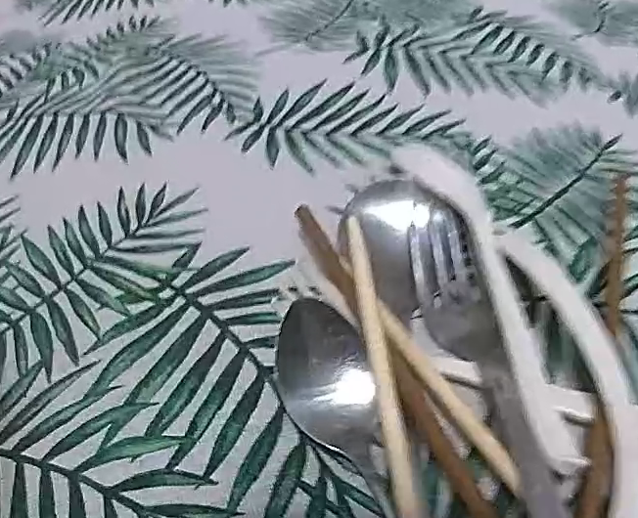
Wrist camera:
Is pixel (531, 467) nearer to the camera than pixel (526, 314), or the other way round?
Answer: Pixel (531, 467)
how about pixel (133, 14), is it farther than 200 millimetres from the camera
Yes or no?
Answer: Yes
Would you say pixel (478, 297) lies more than 290 millimetres from where the camera is? Yes or no?
Answer: No
